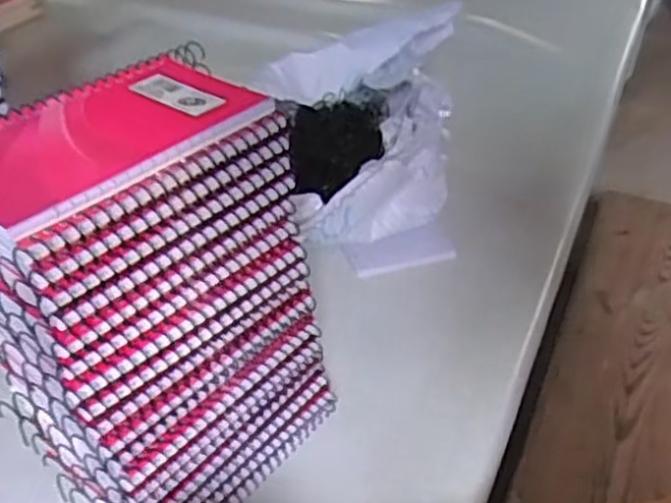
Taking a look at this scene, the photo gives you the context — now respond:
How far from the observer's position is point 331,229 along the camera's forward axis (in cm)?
52.0

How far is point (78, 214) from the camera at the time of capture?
27.8 cm

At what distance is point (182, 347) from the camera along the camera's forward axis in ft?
1.111

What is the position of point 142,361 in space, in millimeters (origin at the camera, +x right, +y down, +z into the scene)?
(-83, 47, 324)

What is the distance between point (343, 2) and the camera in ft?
3.148

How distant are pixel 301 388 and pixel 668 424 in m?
0.996

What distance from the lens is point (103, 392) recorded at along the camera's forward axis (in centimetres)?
31.6

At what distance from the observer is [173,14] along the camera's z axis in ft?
3.082

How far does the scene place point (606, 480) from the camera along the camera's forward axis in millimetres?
1153

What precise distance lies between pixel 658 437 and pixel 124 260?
113.1cm

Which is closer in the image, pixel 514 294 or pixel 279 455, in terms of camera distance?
pixel 279 455

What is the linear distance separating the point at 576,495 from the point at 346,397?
0.811m

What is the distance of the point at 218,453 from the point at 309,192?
0.194m

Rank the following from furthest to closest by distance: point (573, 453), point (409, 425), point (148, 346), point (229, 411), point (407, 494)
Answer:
point (573, 453)
point (409, 425)
point (407, 494)
point (229, 411)
point (148, 346)

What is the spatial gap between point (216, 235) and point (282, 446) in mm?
152

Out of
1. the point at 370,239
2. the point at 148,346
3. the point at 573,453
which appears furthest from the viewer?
the point at 573,453

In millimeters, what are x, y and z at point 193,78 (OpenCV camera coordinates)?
(-69, -83, 361)

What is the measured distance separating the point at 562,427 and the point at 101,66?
0.865 metres

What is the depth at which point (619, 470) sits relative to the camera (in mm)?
1167

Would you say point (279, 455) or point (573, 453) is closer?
point (279, 455)

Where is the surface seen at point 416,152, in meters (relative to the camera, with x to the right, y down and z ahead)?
(0.059, -0.073, 0.553)

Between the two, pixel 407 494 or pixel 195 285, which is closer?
pixel 195 285

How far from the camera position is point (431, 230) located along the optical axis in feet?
1.877
